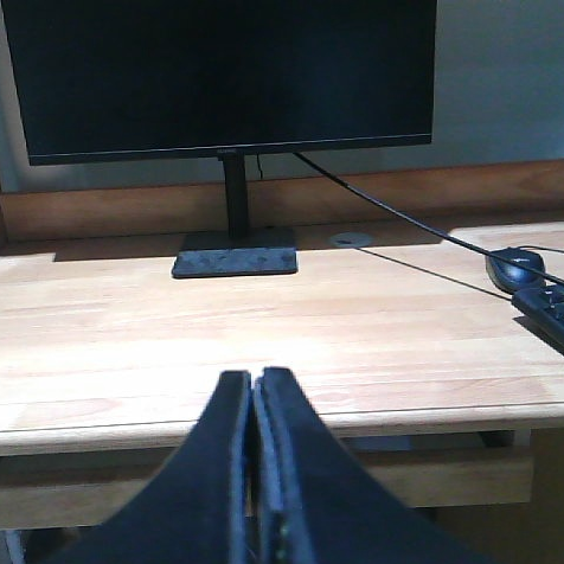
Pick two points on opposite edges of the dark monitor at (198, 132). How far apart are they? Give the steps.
Real size ≈ 53.6 cm
Endpoints: (25, 132), (430, 132)
Apparent size = 430 - 25 = 405 px
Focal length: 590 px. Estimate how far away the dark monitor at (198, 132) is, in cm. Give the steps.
Distance = focal length · real size / apparent size = 590 · 53.6 / 405 = 78.1 cm
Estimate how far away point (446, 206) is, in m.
0.98
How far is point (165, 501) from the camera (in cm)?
7.1
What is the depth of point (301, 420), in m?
0.09
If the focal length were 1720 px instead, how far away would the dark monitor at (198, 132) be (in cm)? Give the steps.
Distance = focal length · real size / apparent size = 1720 · 53.6 / 405 = 227.6 cm
